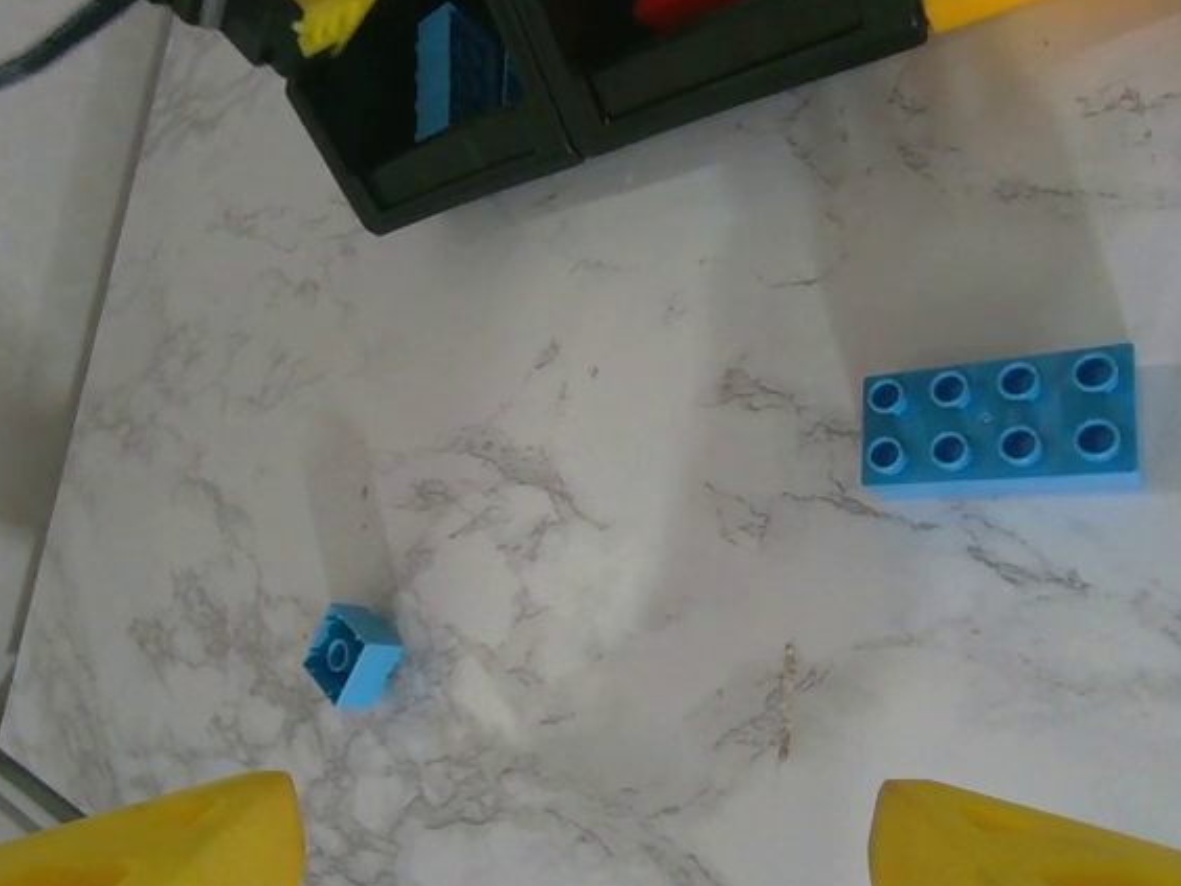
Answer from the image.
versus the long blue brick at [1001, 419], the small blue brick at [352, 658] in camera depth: farther
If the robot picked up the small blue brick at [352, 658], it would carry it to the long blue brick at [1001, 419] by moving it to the right in the frame.
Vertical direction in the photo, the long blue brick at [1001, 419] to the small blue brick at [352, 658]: down.
